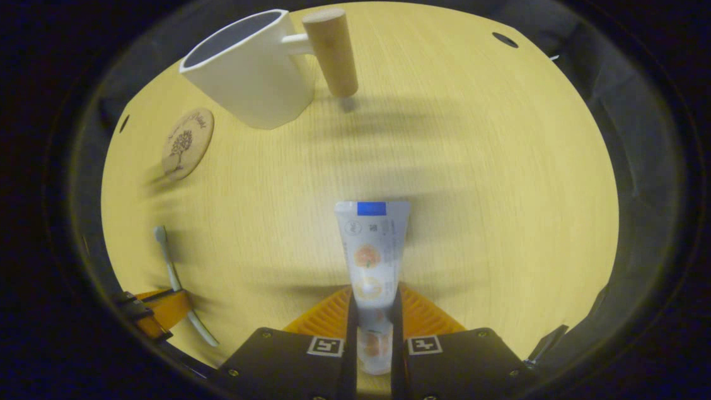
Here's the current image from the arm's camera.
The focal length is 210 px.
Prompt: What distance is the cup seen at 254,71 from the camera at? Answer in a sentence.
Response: Along the camera's viewing axis, the cup seen at 254,71 is 0.085 meters out.

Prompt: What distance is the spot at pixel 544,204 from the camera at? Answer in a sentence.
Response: Along the camera's viewing axis, the spot at pixel 544,204 is 0.133 meters out.

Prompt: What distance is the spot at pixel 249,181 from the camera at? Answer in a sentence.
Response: Along the camera's viewing axis, the spot at pixel 249,181 is 0.150 meters out.

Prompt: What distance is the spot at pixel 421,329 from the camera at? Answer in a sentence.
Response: Along the camera's viewing axis, the spot at pixel 421,329 is 0.078 meters out.

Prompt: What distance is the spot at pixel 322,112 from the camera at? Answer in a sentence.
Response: Along the camera's viewing axis, the spot at pixel 322,112 is 0.154 meters out.

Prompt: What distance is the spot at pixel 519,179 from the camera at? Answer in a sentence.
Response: Along the camera's viewing axis, the spot at pixel 519,179 is 0.139 meters out.

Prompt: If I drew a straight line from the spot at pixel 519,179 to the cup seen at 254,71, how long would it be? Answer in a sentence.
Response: The real-world distance between the spot at pixel 519,179 and the cup seen at 254,71 is approximately 0.225 meters.

